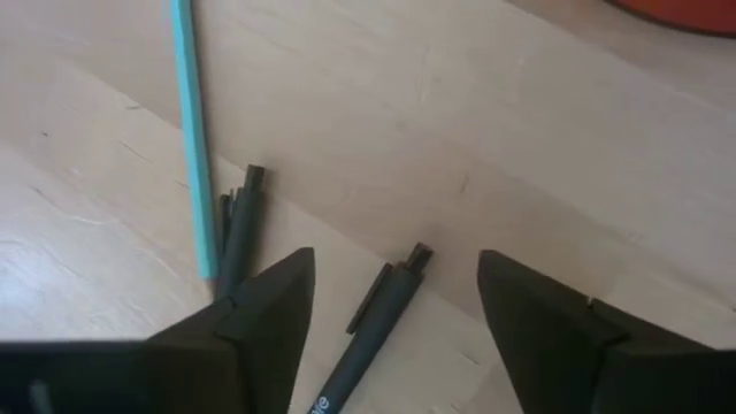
### Left or right of the claw is the teal pencil at pixel (188, 74)?
Options: right | left
left

### Would moving the gripper 20 mm in its pointing direction leave it still before the teal pencil at pixel (188, 74)?
Options: No | Yes
Yes

### Identify whether the end effector should move up or down in the wrist image to point at the teal pencil at pixel (188, 74).
Options: up | down
up

